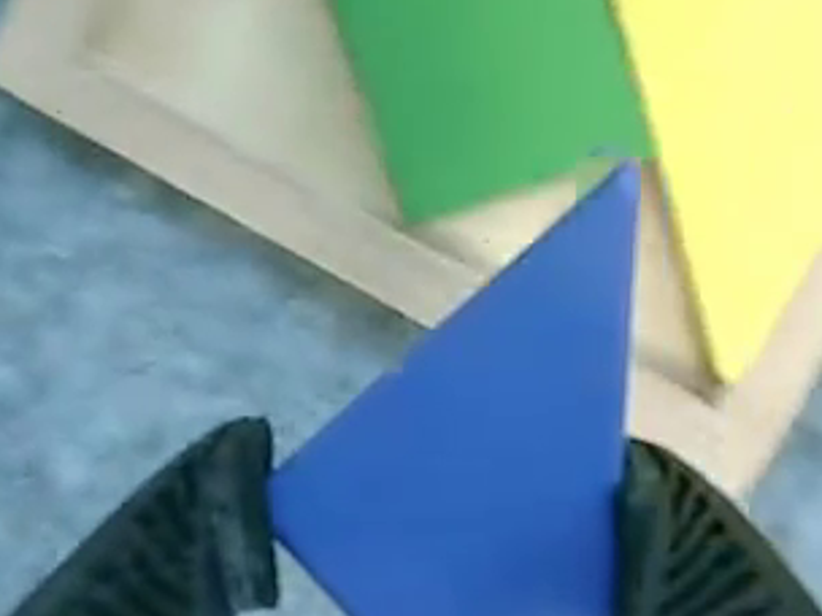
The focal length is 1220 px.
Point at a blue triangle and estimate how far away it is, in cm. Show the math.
Pixel: (450, 506)
Opposite edges: (271, 497), (613, 516)
Apparent span = √((613 − 271)² + (516 − 497)²) = 343 px
Physical span ≈ 3.2 cm
Depth = focal length × physical span / apparent span = 1220 × 3.2 / 343 = 11.4 cm
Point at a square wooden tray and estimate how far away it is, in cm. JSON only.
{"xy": [166, 28], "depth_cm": 17.3}
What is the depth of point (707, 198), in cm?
16.6
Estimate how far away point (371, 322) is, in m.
0.180
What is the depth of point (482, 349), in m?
0.111
